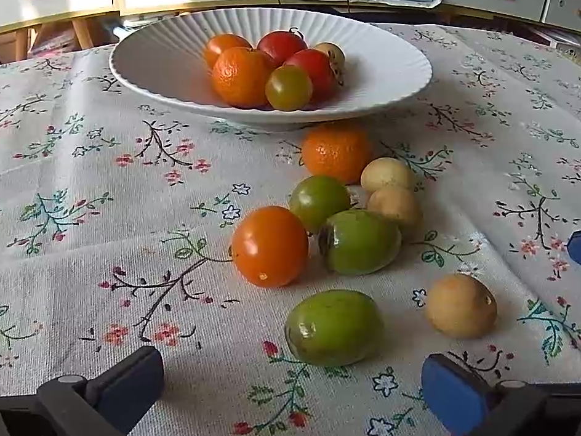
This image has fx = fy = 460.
Which direction, left or right, would you tug the white ribbed bowl near [159, 72] to get it farther from the middle of the image?
left
Would the tan round fruit near [460, 305] have to shift right in the image to move horizontally toward the mandarin near [337, 153]?
no
Imagine showing someone this image flipped left-to-right; which object would they see farther right, the tan round fruit near [460, 305] or the green jujube-like fruit near [360, 242]?
the green jujube-like fruit
